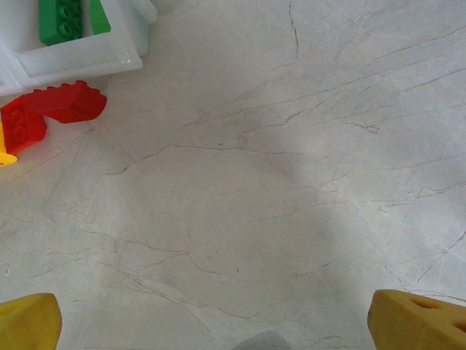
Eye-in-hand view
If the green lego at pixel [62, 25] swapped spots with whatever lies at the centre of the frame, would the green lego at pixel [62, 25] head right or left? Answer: Right.
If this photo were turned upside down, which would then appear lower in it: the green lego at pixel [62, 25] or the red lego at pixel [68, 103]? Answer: The green lego.
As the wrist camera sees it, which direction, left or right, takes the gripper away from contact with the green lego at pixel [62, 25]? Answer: Right.
